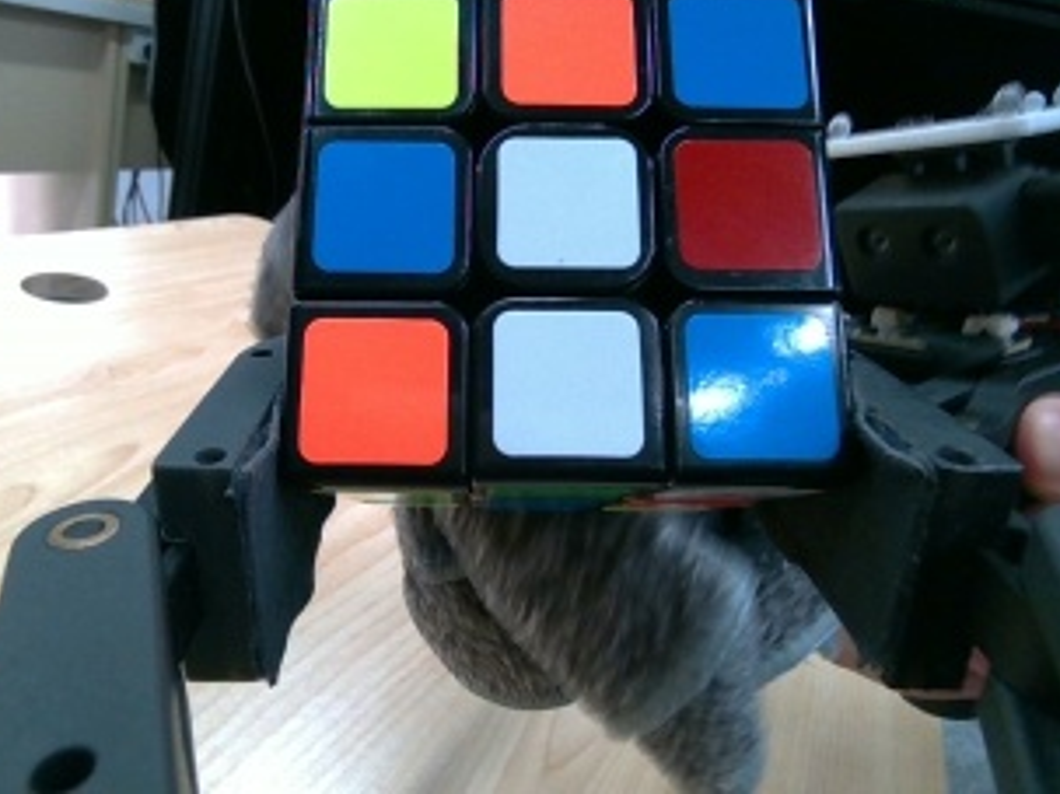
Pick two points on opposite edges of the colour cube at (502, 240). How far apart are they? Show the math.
Real size ≈ 6.0 cm
Opposite edges: (299, 237), (830, 247)
Size in the image = √((830 − 299)² + (247 − 237)²) = 531 px
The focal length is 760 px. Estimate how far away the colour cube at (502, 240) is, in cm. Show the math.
Distance = focal length × real size ÷ size in the image = 760 × 6.0 ÷ 531 = 8.6 cm
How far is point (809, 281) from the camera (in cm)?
8.4
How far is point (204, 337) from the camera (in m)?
0.460
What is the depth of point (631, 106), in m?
0.087
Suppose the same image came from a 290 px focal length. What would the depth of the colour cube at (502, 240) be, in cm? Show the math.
Distance = focal length × real size ÷ size in the image = 290 × 6.0 ÷ 531 = 3.3 cm
